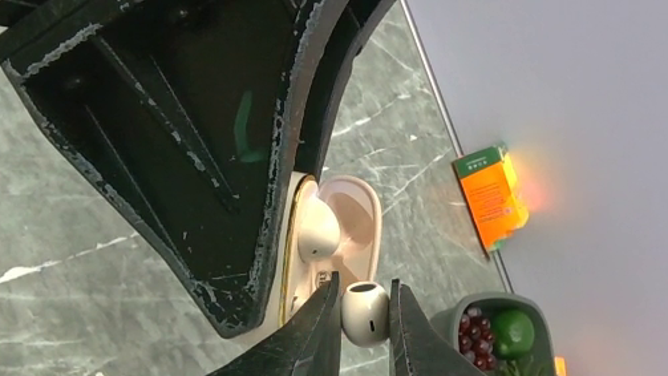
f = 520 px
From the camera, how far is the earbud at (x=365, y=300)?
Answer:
Around 14.1 cm
